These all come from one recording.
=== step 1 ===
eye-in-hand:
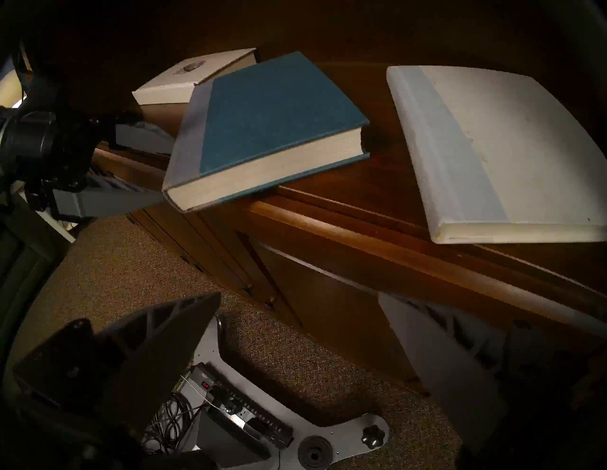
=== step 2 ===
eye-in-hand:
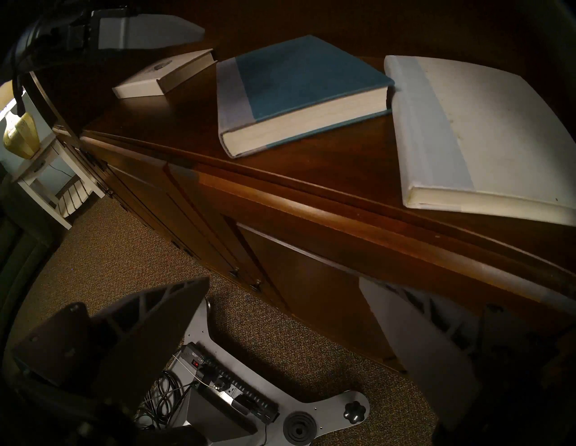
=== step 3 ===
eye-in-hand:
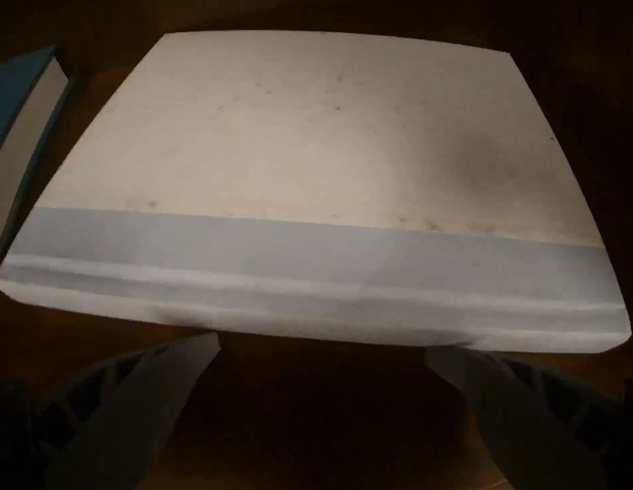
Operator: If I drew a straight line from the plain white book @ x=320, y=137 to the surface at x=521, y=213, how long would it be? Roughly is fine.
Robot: 0.08 meters
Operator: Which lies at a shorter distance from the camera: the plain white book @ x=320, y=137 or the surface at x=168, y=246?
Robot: the surface at x=168, y=246
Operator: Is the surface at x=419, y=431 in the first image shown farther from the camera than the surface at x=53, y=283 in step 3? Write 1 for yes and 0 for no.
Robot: 1
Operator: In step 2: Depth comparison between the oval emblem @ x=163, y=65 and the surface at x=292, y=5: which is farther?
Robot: the oval emblem @ x=163, y=65
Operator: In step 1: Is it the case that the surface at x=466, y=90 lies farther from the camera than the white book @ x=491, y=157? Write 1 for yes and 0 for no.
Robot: 1
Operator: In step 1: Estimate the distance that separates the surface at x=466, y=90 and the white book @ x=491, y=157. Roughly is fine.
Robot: 0.11 meters
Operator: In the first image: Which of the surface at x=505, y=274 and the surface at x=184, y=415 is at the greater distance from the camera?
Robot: the surface at x=184, y=415
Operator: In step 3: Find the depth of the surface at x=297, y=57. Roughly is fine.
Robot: 0.17 meters
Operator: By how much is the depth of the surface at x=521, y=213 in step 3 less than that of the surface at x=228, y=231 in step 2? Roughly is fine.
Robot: 0.19 meters
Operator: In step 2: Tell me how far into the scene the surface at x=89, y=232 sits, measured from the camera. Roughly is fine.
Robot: 1.38 meters
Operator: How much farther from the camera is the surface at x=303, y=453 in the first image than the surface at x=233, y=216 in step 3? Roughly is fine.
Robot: 0.42 meters
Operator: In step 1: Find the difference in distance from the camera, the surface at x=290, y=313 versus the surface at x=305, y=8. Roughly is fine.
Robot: 0.21 meters
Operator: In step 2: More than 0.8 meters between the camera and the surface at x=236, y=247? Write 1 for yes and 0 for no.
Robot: 0
